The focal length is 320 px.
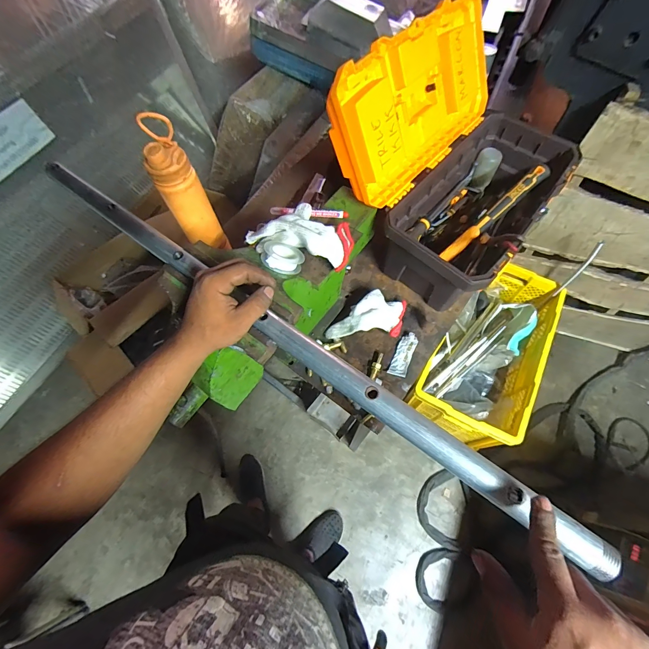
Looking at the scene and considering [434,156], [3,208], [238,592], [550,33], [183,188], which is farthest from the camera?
[3,208]

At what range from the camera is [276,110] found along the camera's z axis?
132.4cm

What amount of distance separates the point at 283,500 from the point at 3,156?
150.2 cm

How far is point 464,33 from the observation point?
0.603 metres

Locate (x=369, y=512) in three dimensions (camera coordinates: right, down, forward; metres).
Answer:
(0.165, 0.685, 1.174)

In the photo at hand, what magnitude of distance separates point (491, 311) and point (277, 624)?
129.9cm

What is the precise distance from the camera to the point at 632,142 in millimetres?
859

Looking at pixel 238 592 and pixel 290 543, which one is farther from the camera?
pixel 290 543

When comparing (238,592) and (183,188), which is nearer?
(238,592)

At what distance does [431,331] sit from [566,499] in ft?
3.174

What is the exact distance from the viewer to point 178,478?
120.9 cm

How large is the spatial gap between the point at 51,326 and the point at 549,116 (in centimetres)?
207.2

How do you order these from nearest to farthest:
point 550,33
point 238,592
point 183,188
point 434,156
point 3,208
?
1. point 238,592
2. point 183,188
3. point 434,156
4. point 550,33
5. point 3,208

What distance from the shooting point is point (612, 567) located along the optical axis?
274mm

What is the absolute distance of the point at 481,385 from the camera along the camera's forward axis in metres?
1.206

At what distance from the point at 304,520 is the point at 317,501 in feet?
0.246

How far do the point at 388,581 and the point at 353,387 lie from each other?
109.9 centimetres

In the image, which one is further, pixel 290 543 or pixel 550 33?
pixel 290 543

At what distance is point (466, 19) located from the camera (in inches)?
24.45

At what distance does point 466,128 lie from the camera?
2.236 feet

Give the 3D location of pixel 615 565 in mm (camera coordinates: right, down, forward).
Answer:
(247, 205, 274)

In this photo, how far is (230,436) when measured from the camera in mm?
1262

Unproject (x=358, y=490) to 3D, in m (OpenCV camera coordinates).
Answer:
(0.127, 0.621, 1.204)
